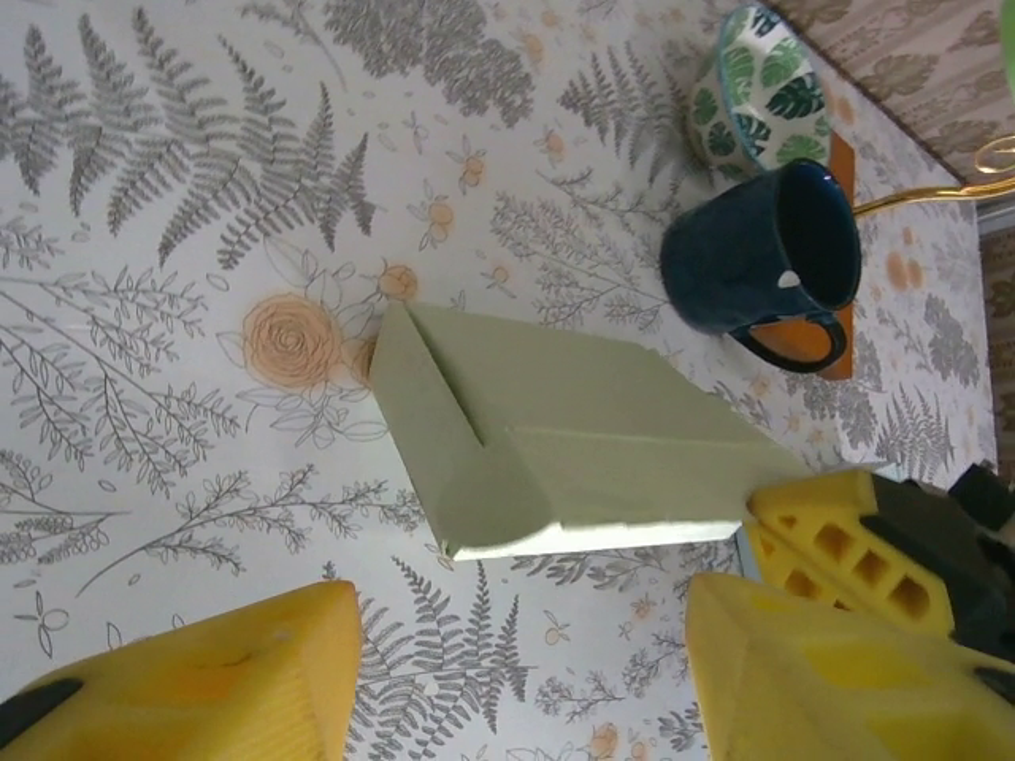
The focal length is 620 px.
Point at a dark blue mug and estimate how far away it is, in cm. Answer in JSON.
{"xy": [766, 254], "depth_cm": 32.8}
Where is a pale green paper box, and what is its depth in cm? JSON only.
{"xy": [544, 439], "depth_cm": 18.5}
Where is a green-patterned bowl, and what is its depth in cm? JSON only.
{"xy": [755, 118], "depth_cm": 44.8}
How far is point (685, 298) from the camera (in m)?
0.384
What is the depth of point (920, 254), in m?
0.628
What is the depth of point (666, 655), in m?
0.351
